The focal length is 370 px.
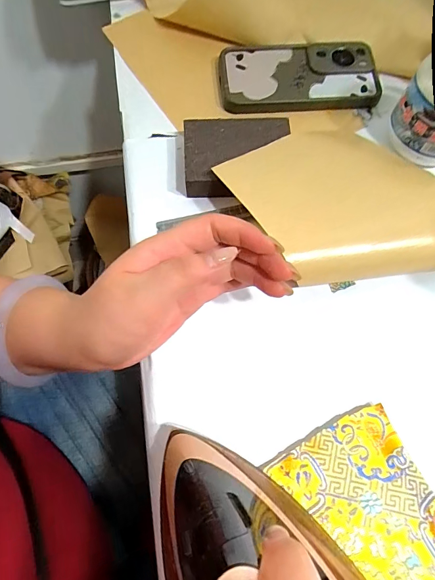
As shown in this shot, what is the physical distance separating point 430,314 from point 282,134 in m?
0.203

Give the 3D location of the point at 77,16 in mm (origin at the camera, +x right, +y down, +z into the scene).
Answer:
(-180, -350, 469)

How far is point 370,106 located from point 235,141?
16.5cm

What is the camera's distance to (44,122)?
2.302 feet

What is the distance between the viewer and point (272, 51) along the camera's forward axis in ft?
1.239

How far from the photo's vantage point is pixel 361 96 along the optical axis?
374 millimetres

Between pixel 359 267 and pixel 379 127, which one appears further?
pixel 379 127

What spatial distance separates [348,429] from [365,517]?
0.180ft

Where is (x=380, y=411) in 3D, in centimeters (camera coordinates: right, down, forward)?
(11.9, 8.9, 26.8)

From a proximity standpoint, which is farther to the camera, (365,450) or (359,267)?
(359,267)

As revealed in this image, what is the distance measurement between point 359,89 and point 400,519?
38.2 centimetres

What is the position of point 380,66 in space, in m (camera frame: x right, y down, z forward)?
(0.179, -0.245, 0.402)

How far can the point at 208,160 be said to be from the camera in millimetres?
317

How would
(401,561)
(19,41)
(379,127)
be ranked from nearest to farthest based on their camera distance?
(401,561)
(379,127)
(19,41)

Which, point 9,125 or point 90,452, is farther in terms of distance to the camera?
point 9,125

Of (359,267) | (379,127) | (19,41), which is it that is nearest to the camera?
(359,267)

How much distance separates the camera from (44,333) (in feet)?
0.800

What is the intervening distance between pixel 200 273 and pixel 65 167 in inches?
26.21

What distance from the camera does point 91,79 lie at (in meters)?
0.606

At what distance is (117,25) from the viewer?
1.364ft

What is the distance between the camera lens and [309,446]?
0.258 m

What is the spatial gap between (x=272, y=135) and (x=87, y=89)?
458 millimetres

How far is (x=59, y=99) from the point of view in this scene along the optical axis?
65.1 centimetres
